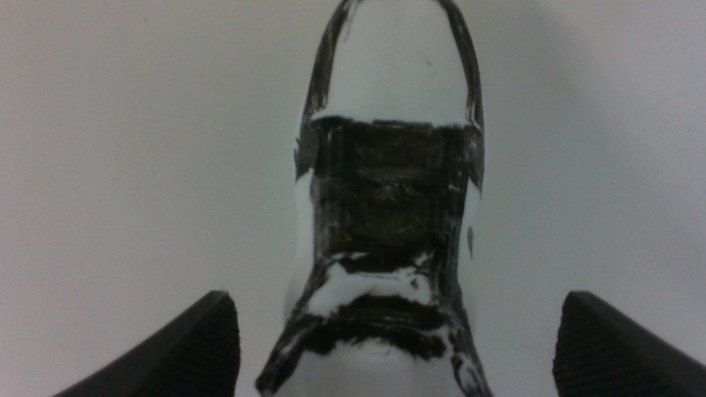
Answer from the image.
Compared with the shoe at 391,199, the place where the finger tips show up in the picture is lower.
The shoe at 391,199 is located 0.030 m from the end effector's fingertips.
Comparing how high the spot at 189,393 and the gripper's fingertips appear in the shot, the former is lower.
